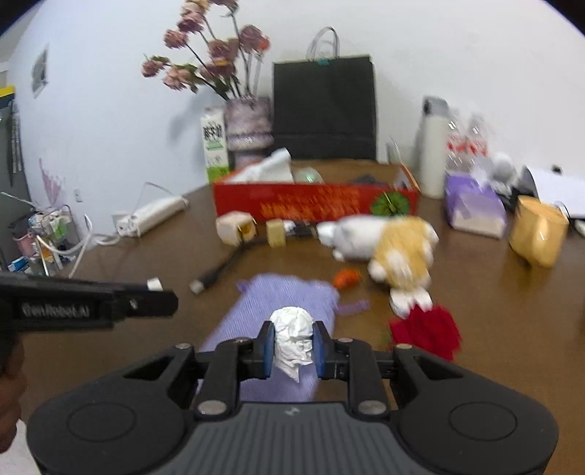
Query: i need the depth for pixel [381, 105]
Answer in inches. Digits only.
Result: 23.6
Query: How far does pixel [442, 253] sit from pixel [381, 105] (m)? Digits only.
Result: 0.483
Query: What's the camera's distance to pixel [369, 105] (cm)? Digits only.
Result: 51.6
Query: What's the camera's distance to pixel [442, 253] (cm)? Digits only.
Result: 32.9
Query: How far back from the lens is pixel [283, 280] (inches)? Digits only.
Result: 10.7
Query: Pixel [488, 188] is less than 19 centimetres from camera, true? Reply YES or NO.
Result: NO
